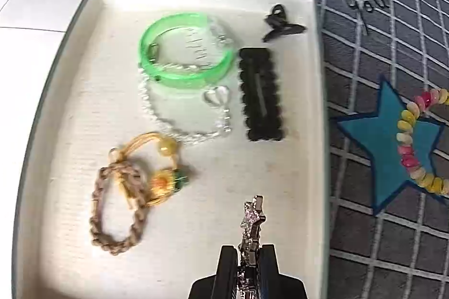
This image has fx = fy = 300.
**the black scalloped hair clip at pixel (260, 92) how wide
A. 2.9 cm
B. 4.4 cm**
A

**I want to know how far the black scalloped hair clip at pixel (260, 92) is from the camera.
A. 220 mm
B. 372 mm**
A

